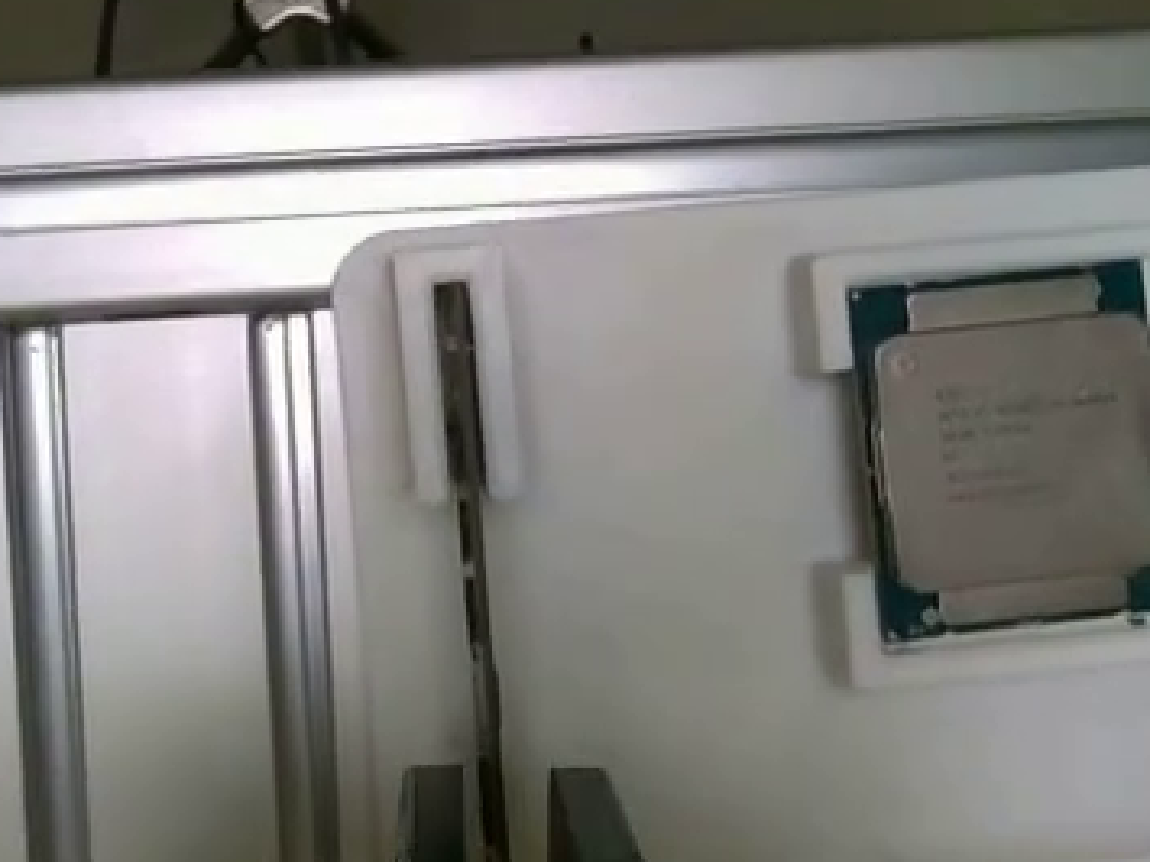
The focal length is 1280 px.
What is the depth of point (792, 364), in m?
0.194
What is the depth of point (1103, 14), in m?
1.081
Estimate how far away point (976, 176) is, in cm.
21.0
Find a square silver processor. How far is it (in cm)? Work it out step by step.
Position in the image: (1018, 429)
Opposite edges: (1008, 325), (1038, 615)
Apparent span = √((1038 − 1008)² + (615 − 325)²) = 292 px
True span ≈ 4.2 cm
Depth = focal length × true span / apparent span = 1280 × 4.2 / 292 = 18.4 cm
